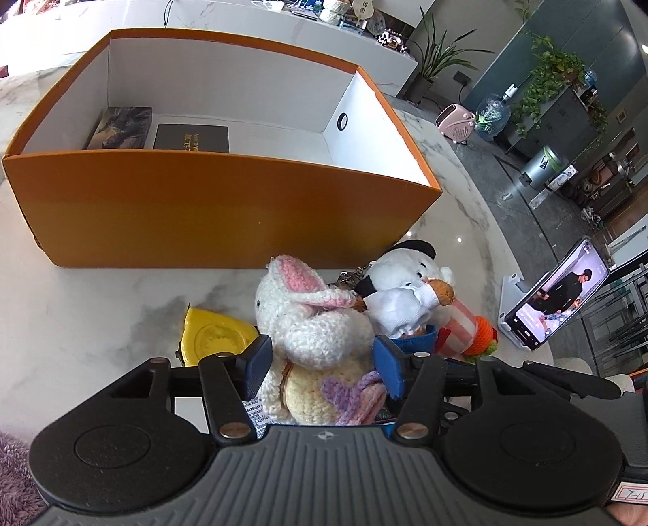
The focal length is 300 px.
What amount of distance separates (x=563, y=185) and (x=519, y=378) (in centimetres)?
417.8

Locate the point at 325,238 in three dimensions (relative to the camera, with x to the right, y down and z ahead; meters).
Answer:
(0.000, -0.026, 0.232)

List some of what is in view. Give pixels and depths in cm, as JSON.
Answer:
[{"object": "stand", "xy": [512, 295], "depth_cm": 38.0}]

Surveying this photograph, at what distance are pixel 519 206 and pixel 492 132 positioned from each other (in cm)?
81.8

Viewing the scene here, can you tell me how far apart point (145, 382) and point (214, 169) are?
0.364 feet

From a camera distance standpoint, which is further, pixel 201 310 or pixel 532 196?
pixel 532 196

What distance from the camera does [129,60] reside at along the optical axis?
0.211 metres

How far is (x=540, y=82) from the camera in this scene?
169.5 cm

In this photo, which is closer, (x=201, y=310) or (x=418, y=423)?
(x=418, y=423)

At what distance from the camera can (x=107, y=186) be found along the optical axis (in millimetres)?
130

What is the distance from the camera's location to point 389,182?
190mm

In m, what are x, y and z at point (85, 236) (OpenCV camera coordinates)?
(-0.161, -0.023, 0.155)

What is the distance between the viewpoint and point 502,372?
0.263 feet

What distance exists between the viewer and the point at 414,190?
20.3 cm

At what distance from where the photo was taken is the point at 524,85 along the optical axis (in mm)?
1843

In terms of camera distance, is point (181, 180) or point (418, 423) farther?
point (181, 180)

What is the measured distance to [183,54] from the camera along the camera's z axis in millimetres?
232

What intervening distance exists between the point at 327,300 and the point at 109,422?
0.114 m
